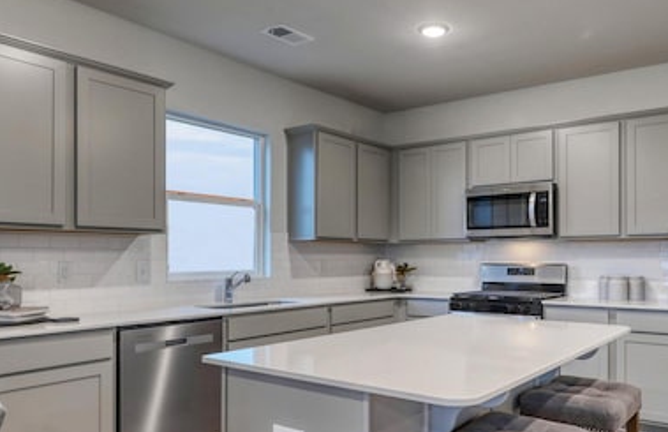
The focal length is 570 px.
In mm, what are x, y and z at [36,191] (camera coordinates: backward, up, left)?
(-3005, 114, 1481)

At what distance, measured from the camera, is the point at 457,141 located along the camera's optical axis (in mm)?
5110

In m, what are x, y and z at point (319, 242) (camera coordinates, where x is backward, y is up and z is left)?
(-5.04, -0.24, 0.11)

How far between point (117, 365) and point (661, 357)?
335 cm

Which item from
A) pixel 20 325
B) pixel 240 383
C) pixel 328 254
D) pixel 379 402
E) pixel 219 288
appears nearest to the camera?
pixel 379 402

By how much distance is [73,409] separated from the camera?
2.77 metres

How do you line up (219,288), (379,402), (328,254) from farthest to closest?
1. (328,254)
2. (219,288)
3. (379,402)

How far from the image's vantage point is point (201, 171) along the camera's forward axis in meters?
4.27

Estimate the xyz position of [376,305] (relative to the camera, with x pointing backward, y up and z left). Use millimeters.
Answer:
(-4716, -755, -360)

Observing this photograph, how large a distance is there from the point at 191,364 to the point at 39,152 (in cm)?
135

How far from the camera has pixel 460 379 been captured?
153 cm

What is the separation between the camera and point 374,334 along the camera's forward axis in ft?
8.03

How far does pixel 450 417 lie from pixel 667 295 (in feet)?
10.2

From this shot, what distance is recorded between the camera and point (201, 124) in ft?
14.0

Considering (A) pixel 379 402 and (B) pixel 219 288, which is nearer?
(A) pixel 379 402

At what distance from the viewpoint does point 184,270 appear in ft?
13.4

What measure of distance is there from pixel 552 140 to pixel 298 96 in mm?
2148

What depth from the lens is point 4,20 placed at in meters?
3.27

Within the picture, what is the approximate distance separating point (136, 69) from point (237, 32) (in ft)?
2.24

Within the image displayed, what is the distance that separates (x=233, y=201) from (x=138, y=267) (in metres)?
0.97

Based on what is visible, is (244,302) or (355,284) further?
(355,284)

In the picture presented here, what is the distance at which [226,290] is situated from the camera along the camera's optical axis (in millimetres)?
4085
